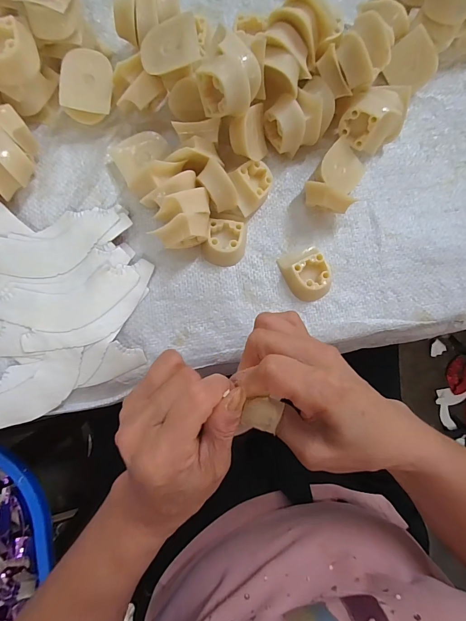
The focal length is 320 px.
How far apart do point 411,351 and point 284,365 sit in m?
1.007

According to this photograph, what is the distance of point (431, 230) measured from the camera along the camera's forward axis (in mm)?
298

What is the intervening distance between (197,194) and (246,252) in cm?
6.7

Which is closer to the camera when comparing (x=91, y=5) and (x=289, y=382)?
(x=289, y=382)

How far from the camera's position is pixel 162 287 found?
0.276 m

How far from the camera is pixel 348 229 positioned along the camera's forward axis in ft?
0.971

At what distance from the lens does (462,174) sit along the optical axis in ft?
1.016

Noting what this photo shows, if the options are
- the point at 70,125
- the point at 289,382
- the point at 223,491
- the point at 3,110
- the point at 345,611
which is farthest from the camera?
the point at 223,491

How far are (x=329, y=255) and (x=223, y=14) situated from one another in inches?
10.03

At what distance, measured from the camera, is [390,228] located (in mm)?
297

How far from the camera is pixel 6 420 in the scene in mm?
257

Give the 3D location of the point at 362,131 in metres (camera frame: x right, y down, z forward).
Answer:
(0.113, -0.157, 0.280)

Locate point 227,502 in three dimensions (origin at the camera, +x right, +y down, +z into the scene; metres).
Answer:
(-0.006, 0.203, 0.340)

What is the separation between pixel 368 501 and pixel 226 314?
0.260m

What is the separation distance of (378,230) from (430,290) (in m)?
0.072

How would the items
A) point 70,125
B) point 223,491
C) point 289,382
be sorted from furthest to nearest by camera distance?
point 223,491 > point 70,125 > point 289,382

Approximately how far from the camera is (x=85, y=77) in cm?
26.1

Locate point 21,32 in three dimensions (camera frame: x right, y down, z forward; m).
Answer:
(-0.155, -0.204, 0.235)

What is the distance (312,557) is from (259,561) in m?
0.041

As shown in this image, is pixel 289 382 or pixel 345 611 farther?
pixel 345 611

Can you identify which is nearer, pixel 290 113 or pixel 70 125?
pixel 290 113

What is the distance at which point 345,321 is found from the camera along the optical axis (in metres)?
0.284

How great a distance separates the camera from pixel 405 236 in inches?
11.64
